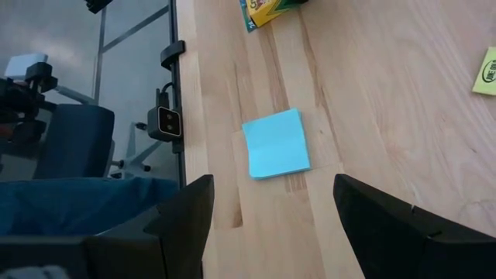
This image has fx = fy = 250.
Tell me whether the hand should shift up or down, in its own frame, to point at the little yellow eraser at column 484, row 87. up
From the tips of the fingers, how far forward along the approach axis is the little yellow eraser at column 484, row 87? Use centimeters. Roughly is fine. 14
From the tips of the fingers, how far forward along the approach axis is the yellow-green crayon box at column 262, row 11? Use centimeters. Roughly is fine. 30
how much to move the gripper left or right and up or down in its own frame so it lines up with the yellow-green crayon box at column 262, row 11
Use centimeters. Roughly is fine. right: 1 and up: 10
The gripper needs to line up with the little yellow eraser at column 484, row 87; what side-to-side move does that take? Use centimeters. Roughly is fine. right: 21
